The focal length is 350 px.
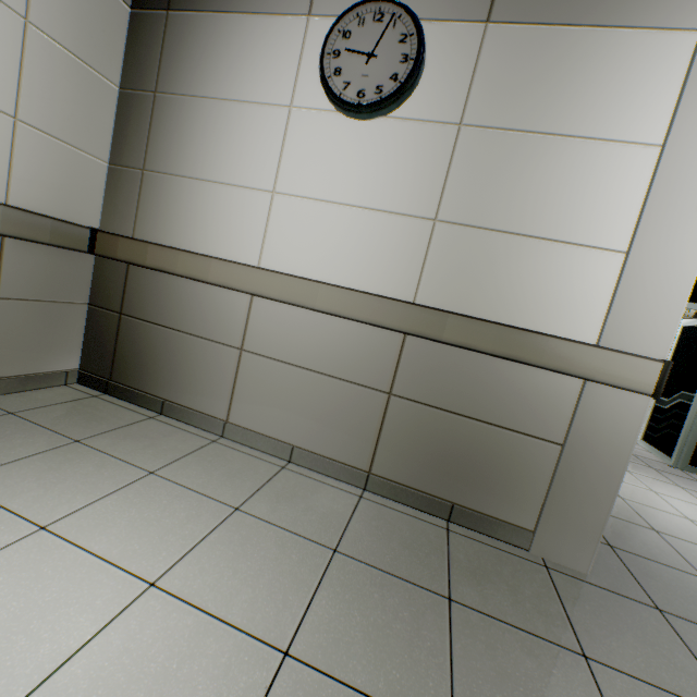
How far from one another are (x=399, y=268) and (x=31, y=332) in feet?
7.84

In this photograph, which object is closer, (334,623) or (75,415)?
(334,623)

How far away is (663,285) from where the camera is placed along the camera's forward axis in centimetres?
164

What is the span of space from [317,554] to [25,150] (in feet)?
8.82

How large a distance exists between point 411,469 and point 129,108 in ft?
9.88

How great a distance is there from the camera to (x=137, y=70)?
7.67 feet

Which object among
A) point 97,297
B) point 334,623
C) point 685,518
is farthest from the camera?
point 685,518

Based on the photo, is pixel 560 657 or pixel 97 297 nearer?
pixel 560 657

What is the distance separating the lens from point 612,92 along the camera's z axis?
166cm

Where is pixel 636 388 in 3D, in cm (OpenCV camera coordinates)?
(138, 19, 167)

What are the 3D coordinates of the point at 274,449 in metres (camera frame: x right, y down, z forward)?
(-0.47, 0.65, 2.23)

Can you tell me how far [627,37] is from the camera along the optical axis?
163cm

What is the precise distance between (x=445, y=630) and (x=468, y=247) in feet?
5.59

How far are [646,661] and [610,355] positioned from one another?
4.03ft

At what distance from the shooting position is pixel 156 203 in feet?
7.76

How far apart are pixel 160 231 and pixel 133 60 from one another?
115 centimetres

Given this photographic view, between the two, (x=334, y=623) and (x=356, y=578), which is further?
(x=356, y=578)

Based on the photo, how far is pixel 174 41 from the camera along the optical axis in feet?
7.39

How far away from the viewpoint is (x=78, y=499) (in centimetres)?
147

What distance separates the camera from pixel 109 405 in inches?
94.2

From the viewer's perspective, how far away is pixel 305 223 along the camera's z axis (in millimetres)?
2102

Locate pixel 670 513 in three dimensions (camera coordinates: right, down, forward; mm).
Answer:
(2678, 1373, 2900)

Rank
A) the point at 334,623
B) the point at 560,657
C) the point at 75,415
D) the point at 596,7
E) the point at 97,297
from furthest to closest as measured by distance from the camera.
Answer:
the point at 97,297 → the point at 75,415 → the point at 596,7 → the point at 560,657 → the point at 334,623
